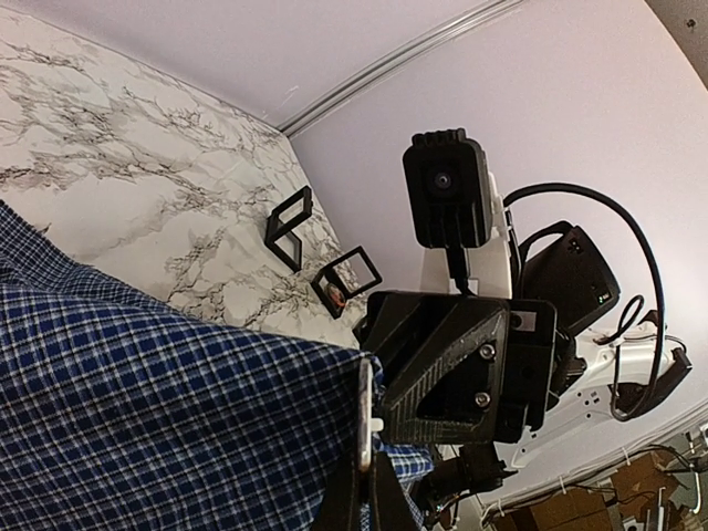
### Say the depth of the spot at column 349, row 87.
Approximately 0.770 m.

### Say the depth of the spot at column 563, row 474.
Approximately 0.671 m.

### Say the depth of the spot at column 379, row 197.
Approximately 0.783 m.

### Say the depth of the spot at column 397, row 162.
Approximately 0.768 m.

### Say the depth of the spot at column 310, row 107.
Approximately 0.792 m.

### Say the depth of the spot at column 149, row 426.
Approximately 0.088 m.

